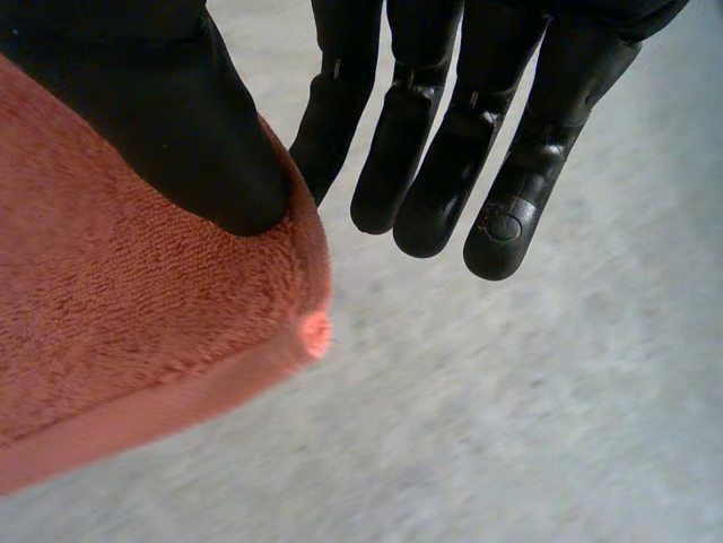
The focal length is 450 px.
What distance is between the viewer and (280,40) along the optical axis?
1.893 ft

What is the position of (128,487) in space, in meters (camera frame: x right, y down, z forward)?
(-0.235, 0.224, 0.451)

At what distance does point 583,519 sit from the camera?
2.249 ft

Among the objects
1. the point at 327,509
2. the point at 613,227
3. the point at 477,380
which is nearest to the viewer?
the point at 327,509

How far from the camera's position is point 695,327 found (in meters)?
0.849

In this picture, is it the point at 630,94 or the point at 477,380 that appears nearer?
the point at 477,380

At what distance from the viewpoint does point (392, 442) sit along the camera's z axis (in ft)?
1.883

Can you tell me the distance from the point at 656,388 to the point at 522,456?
0.322 metres

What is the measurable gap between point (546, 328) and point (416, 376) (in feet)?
0.809

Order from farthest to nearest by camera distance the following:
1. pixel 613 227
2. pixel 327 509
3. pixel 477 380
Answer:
pixel 613 227 → pixel 477 380 → pixel 327 509

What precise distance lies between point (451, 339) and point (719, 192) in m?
0.735

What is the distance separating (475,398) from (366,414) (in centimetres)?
17.1

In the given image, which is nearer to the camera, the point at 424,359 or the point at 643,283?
the point at 424,359

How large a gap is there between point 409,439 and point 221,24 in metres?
0.580

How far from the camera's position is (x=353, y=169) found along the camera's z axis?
1.962ft

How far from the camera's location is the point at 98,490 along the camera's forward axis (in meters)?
0.440

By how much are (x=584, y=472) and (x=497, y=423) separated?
193 millimetres

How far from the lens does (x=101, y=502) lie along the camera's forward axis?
44.0 cm

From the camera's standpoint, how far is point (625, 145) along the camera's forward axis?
822 mm

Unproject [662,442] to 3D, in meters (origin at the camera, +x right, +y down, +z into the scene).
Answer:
(0.538, 0.308, 0.777)

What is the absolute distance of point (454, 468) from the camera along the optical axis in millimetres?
607

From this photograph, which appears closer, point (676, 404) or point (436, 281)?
point (436, 281)

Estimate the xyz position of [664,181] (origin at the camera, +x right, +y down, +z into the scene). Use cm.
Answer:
(59.7, -16.8, 85.7)
